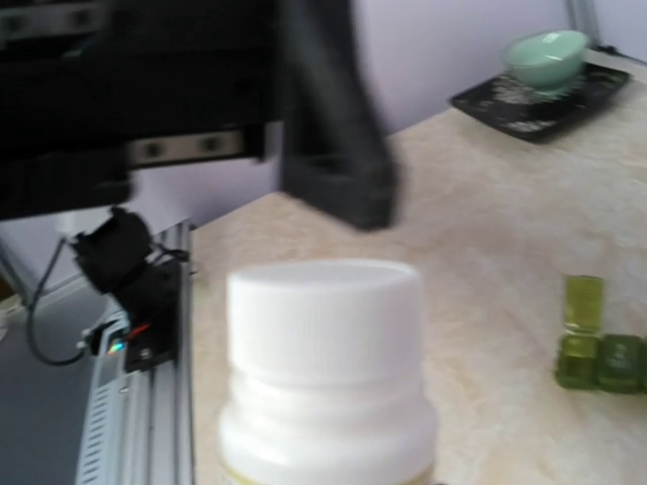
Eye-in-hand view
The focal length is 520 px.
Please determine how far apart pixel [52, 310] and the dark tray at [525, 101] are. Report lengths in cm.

77.2

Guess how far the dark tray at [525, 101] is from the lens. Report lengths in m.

0.677

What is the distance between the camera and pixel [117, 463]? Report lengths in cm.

44.5

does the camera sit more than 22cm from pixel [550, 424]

Yes

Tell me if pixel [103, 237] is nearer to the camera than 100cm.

Yes

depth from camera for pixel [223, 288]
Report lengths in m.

0.616

